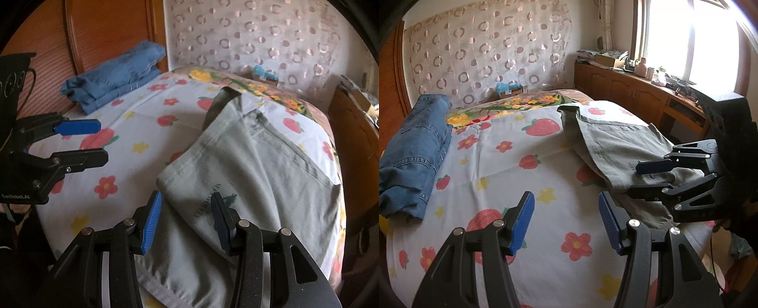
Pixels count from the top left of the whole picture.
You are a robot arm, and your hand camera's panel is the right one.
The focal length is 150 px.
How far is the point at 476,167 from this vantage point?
0.217m

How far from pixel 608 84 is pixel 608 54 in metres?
0.520

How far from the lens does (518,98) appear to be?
118.9 cm

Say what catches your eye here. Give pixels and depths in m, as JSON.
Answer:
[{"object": "strawberry-and-flower printed bedsheet", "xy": [502, 166], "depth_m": 0.222}]

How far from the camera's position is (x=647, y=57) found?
1.324 metres

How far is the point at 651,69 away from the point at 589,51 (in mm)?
972

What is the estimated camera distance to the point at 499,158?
23.4 cm

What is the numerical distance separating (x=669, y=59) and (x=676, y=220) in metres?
1.905

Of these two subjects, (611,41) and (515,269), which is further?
(611,41)

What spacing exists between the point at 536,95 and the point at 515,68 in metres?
0.777

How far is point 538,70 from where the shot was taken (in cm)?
168.5

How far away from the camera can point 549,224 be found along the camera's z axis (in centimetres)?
15.6

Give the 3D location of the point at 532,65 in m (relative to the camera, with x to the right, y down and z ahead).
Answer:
(-0.468, -1.225, 1.621)

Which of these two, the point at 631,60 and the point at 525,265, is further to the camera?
the point at 631,60

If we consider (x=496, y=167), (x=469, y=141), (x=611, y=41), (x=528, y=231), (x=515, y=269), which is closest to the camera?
(x=515, y=269)

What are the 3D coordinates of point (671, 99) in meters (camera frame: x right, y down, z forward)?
(0.883, -0.491, 0.931)

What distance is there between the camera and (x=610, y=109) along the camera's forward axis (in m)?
0.413

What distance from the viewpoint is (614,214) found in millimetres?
80
